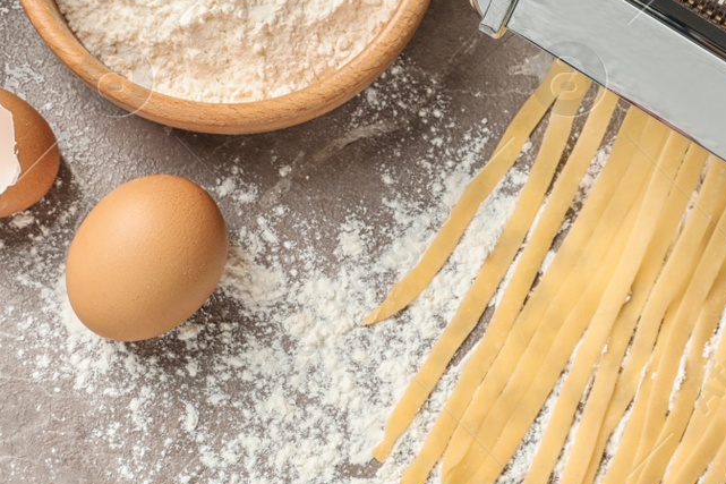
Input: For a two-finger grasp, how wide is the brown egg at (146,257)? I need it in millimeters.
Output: Roughly 45 millimeters.
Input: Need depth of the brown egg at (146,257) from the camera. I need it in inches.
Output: Roughly 18.8 inches.
